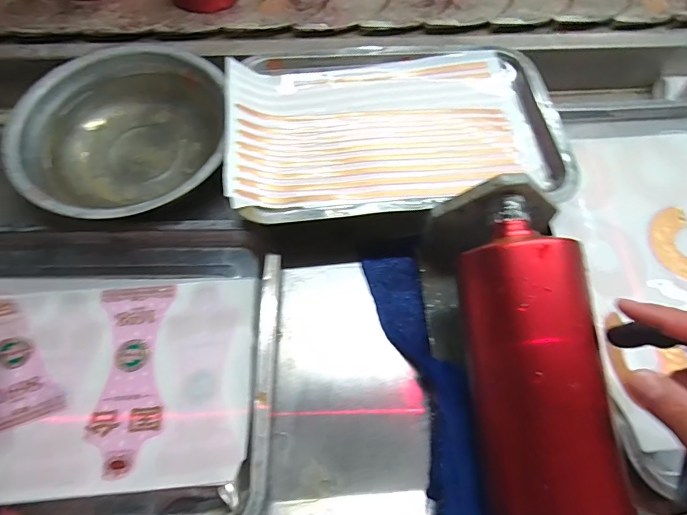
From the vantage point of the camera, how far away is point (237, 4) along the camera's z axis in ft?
1.680

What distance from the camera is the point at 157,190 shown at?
0.427 metres

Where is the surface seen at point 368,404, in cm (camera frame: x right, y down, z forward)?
(2.1, 12.2, 34.7)

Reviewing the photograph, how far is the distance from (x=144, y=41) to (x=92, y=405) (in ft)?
1.238

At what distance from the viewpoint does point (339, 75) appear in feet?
1.411

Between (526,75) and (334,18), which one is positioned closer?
(526,75)

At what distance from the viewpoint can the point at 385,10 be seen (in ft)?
1.651

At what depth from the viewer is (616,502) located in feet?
0.741

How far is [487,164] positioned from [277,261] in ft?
0.704

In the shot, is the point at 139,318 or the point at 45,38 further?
the point at 45,38

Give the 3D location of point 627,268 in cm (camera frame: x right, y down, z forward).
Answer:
(27.2, 1.0, 39.0)

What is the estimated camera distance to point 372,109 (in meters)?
0.417

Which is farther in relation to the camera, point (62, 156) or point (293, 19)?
point (293, 19)

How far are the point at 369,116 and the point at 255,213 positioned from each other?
0.158 m

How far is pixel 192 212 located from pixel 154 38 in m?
0.224

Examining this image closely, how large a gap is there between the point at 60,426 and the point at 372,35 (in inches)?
19.19

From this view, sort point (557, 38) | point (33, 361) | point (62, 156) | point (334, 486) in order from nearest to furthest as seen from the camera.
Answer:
point (334, 486)
point (33, 361)
point (62, 156)
point (557, 38)

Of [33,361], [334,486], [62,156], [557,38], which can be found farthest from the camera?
[557,38]

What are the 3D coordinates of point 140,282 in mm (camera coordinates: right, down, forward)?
(-183, 22, 389)

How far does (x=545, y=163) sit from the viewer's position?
380mm

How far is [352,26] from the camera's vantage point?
48.8cm

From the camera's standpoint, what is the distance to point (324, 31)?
48.4 centimetres

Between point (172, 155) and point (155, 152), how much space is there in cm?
1.7
